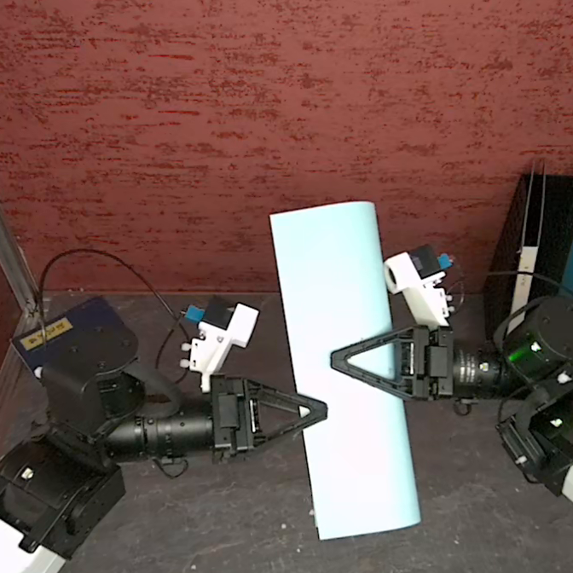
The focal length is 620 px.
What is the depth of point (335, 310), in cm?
56.5
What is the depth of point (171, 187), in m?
1.073
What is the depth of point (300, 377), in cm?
55.6
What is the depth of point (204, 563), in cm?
89.3
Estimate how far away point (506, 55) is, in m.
0.892
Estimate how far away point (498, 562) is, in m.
0.898
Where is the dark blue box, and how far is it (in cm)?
(88, 341), 46.8 cm
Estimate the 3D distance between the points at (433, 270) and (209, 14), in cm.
53.4
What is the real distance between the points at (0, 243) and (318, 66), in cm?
65.1
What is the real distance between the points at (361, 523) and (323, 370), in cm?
14.0
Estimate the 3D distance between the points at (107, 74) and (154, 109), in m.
0.081
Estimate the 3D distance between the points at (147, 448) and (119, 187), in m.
0.694
